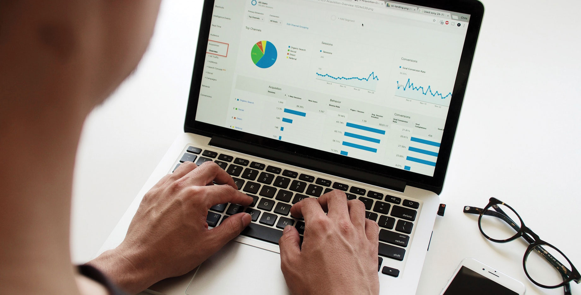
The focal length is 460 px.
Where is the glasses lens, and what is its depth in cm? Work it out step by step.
Position in the image: (500, 222)
Edge pixels: (480, 218), (520, 226)
Size in pixels = sqrt((520 - 480)**2 + (226 - 218)**2) = 41 px
Physical size ~ 4.6 cm
Distance = focal length * physical size / size in pixels = 460 * 4.6 / 41 = 51.6 cm
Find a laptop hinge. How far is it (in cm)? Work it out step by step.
Position in the image: (309, 164)
Edge pixels: (211, 139), (405, 186)
Size in pixels = sqrt((405 - 211)**2 + (186 - 139)**2) = 200 px
Physical size ~ 23.1 cm
Distance = focal length * physical size / size in pixels = 460 * 23.1 / 200 = 53.1 cm
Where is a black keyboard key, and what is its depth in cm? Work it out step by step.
Position in the image: (262, 233)
Edge pixels: (243, 230), (282, 236)
Size in pixels = sqrt((282 - 243)**2 + (236 - 230)**2) = 39 px
Physical size ~ 4.0 cm
Distance = focal length * physical size / size in pixels = 460 * 4.0 / 39 = 47.2 cm
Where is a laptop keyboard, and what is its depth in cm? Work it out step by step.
Position in the image: (297, 189)
Edge pixels: (173, 170), (412, 231)
Size in pixels = sqrt((412 - 173)**2 + (231 - 170)**2) = 247 px
Physical size ~ 26.6 cm
Distance = focal length * physical size / size in pixels = 460 * 26.6 / 247 = 49.5 cm
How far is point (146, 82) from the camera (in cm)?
66.9
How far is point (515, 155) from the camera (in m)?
0.58
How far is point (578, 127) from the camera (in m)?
0.60
